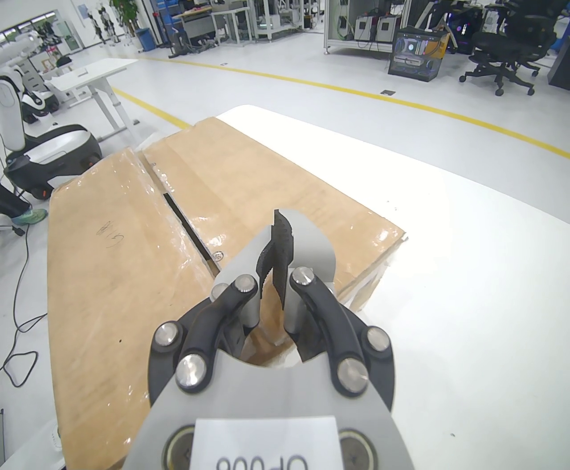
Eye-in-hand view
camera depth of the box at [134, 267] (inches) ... 6.4
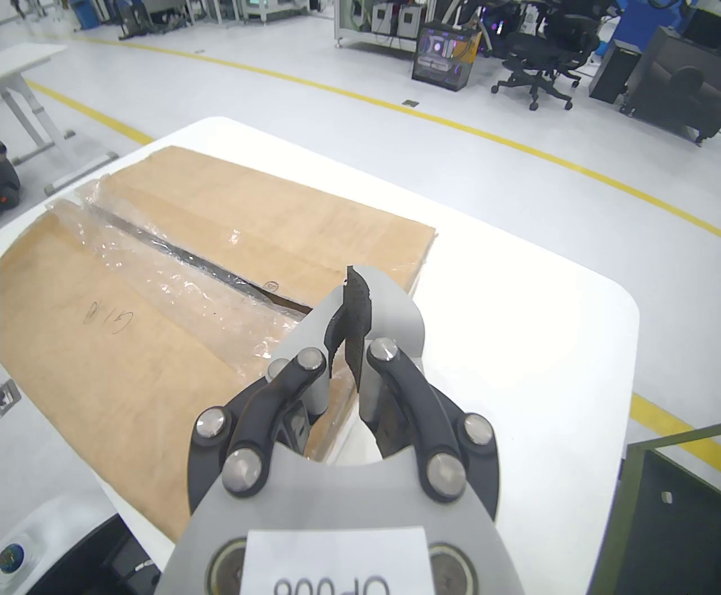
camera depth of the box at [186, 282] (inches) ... 7.3
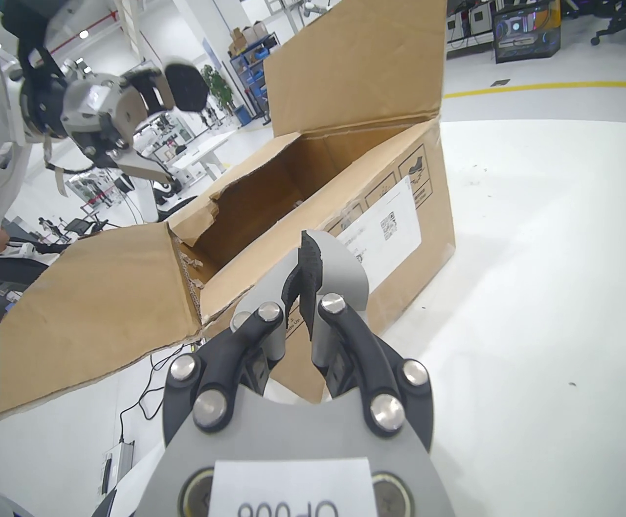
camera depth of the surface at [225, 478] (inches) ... 1.9
